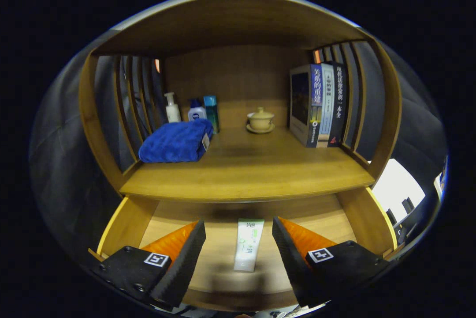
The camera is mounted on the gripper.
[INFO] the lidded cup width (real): 8.1 cm
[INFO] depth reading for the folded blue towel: 31.5 cm
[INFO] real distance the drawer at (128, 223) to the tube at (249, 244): 27.7 cm
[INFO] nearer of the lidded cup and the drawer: the drawer
